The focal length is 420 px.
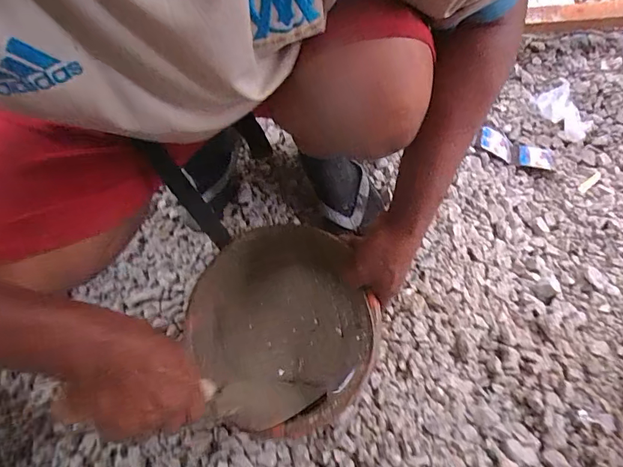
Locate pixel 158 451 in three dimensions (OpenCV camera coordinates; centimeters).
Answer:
(-22.9, 33.1, 65.6)

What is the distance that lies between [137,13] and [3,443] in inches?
44.89

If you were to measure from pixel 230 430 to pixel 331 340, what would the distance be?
0.727 feet

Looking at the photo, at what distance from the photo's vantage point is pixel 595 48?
1.089 metres

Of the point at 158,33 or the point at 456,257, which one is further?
the point at 456,257

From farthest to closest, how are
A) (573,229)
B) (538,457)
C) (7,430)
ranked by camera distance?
1. (7,430)
2. (573,229)
3. (538,457)

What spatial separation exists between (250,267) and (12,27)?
41.4cm

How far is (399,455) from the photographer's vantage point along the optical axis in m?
0.577

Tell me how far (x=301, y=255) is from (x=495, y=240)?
1.507ft

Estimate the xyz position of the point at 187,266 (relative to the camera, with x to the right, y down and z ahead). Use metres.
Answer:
(-0.231, 0.062, 0.812)

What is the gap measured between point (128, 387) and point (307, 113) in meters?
0.288

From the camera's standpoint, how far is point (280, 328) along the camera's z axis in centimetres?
57.7

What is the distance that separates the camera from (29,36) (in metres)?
0.239

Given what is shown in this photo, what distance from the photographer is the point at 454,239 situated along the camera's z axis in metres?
0.773

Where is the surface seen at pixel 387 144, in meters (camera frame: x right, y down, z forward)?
(0.069, -0.079, 0.368)

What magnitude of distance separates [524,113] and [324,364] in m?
0.868

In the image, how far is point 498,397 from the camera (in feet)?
2.291

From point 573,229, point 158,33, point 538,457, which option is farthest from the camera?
point 573,229

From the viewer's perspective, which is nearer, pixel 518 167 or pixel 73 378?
pixel 73 378

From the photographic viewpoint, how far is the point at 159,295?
2.642ft

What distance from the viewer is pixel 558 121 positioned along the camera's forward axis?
1.005 meters

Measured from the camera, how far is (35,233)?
50.3cm

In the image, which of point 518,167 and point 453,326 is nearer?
point 453,326
